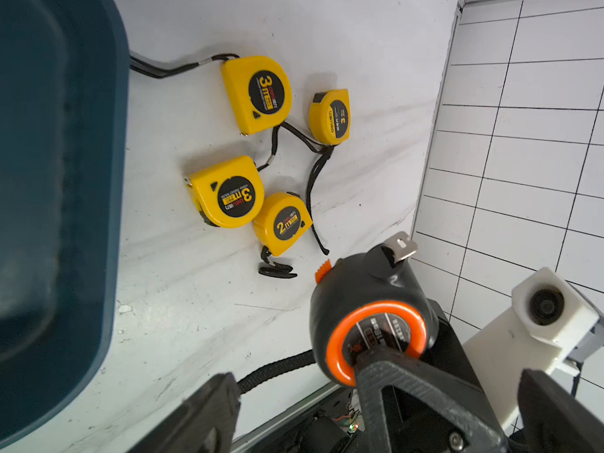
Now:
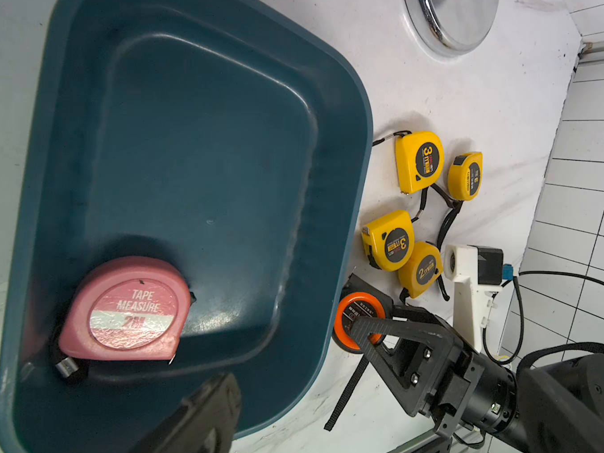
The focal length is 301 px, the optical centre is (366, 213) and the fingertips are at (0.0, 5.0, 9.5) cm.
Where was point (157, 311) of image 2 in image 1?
out of view
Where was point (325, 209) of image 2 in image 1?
[89, 150]
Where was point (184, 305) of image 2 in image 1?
out of view
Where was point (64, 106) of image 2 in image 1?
out of view
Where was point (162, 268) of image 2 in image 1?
out of view
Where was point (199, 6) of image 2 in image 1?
out of view
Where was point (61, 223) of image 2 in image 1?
out of view
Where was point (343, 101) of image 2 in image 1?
out of view
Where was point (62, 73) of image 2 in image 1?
out of view
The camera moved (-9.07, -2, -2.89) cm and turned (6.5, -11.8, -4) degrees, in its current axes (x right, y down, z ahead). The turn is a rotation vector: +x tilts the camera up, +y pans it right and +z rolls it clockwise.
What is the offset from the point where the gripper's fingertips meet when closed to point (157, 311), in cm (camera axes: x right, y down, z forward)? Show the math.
In image 1: out of view, so can't triangulate
Depth ≈ 19.0 cm
Right of the camera ≈ -13.2 cm
Down from the camera ≈ 5.8 cm
From the fingertips = (right, down, depth) - fingertips = (-13.2, 5.8, 19.0) - (0.0, 5.0, 9.5) = (-13.2, 0.8, 9.5) cm
Between the fingers? no
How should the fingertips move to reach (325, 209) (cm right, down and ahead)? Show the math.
In image 1: (89, 150)
Lens distortion: small
Without the rotation = (89, 150) rotated by (-6.5, 11.8, 4) degrees = (193, 177)
Parallax in x = 193 - 325 = -132 px
Pixels from centre = 193 - 366 = -173 px
Depth = (focal length × move right - pixels from centre × move ahead) / parallax = (301 × (-9.07) - (-173) × (-2.89)) / (-132) = (-2730.07 - 499.97) / (-132) = -3230.04 / (-132) = 24.5 cm
Right of the camera = (x - centre x) × depth / focal length = (325 - 366) × 24.5 / 301 = -3.3 cm
Down from the camera = (y - centre y) × depth / focal length = (209 - 213) × 24.5 / 301 = -0.3 cm
From the fingertips = (right, down, depth) - fingertips = (-3.3, -0.3, 24.5) - (0.0, 5.0, 9.5) = (-3.3, -5.3, 15.0) cm
Between the fingers? no
